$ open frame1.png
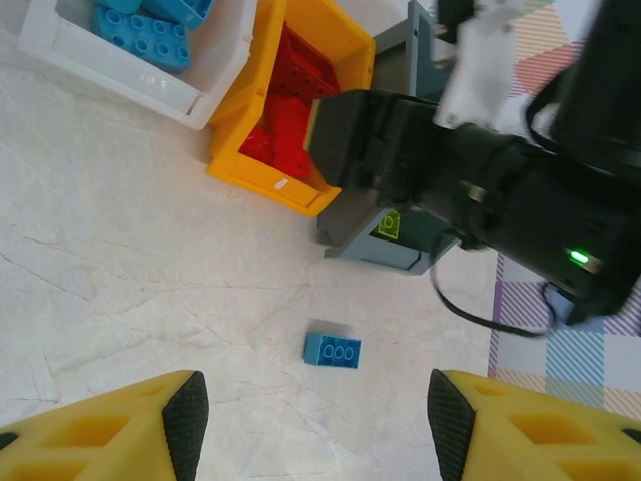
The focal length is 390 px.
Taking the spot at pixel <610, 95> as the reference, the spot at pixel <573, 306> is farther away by 0.04m.
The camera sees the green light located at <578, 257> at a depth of 0.16m.
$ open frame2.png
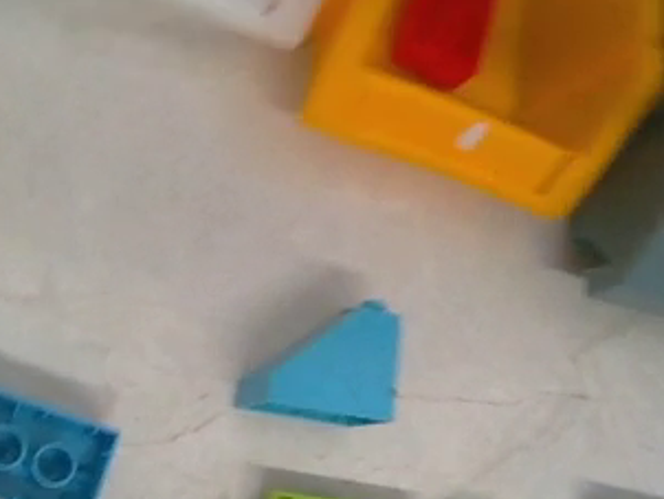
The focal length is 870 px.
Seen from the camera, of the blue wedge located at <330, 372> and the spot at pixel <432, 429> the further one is the spot at pixel <432, 429>.
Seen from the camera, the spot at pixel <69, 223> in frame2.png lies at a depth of 0.29m.
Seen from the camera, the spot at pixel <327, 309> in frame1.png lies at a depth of 0.43m.
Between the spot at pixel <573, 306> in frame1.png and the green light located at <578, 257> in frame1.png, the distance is 0.03m.
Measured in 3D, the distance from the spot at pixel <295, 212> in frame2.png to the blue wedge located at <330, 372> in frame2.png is 0.07m.
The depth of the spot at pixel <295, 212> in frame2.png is 0.34m.
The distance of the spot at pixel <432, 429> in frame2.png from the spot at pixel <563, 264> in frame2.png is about 0.10m.
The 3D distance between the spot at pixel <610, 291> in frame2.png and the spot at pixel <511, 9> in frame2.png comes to 0.14m.
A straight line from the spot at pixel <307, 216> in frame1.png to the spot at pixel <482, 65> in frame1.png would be 0.21m long.
